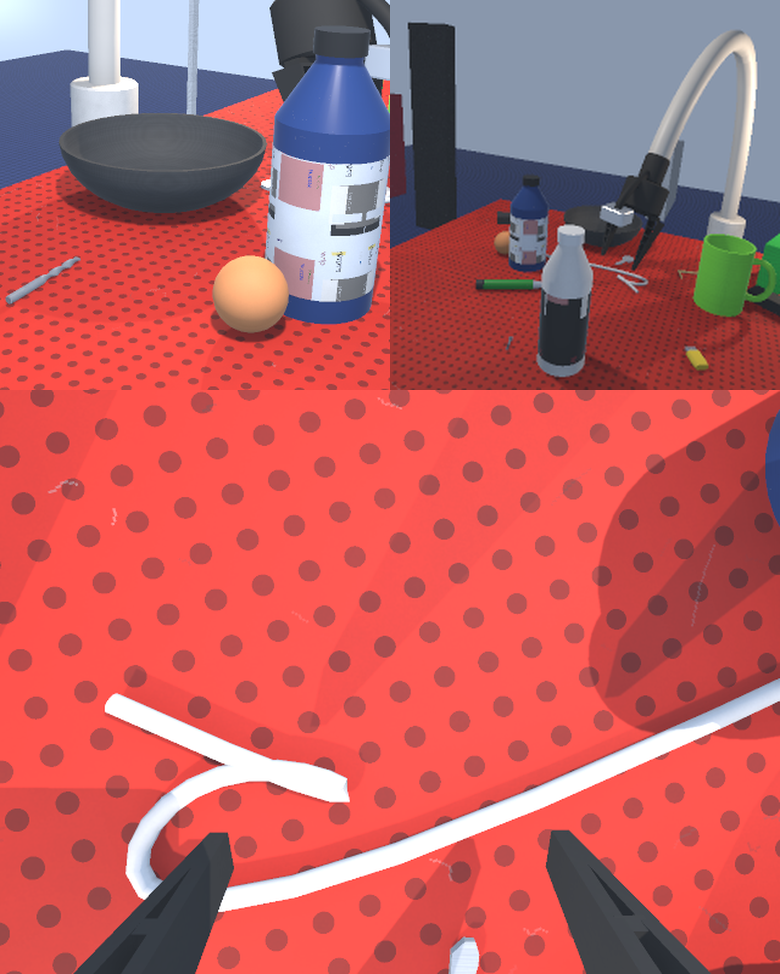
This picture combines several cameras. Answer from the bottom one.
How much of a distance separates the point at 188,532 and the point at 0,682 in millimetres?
57

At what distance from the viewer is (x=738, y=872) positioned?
4.49 inches

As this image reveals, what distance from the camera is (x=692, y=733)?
0.358ft

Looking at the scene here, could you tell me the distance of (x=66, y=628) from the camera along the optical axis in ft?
0.343

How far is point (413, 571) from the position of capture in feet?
0.362

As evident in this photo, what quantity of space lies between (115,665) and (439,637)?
0.079 metres

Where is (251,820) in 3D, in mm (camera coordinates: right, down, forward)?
(-34, 34, 106)

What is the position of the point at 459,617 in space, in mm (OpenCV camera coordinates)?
(17, -17, 111)

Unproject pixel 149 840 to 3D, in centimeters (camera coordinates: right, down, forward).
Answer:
(-5.5, 3.6, 10.0)

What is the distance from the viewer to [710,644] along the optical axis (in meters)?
0.115

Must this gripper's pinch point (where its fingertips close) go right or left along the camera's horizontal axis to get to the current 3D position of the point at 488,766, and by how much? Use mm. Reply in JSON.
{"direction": "right", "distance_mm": 25}

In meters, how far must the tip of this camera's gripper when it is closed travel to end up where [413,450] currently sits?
0.095

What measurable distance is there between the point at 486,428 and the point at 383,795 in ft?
0.320

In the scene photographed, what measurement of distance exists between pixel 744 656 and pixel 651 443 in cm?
6.2

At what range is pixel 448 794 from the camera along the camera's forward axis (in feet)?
0.360

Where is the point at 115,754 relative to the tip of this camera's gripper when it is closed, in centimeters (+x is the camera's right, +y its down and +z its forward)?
(-6.6, -1.6, 1.8)

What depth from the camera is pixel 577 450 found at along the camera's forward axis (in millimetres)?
114

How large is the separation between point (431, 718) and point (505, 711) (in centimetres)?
1.9

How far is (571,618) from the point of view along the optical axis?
0.370 ft

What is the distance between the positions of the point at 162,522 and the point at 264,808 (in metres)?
0.074

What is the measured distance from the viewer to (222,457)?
4.25 inches
